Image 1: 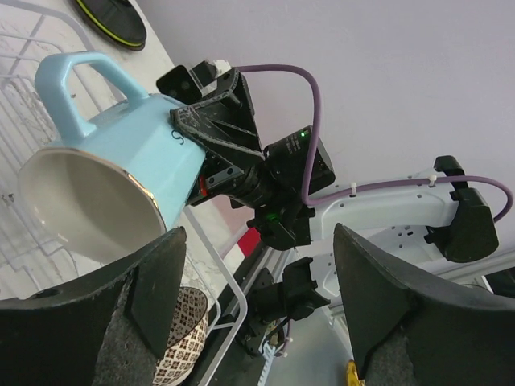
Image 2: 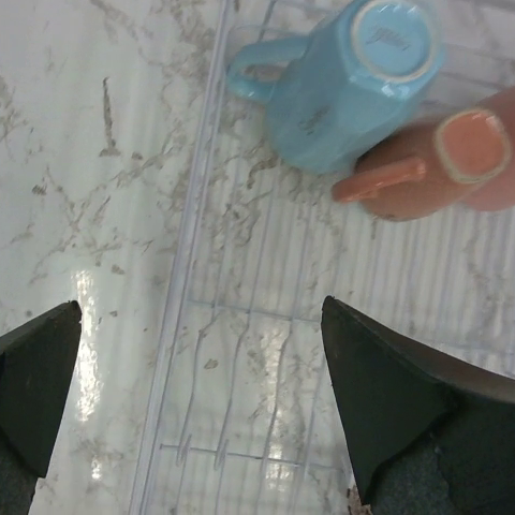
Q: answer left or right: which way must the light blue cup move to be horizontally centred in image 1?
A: right
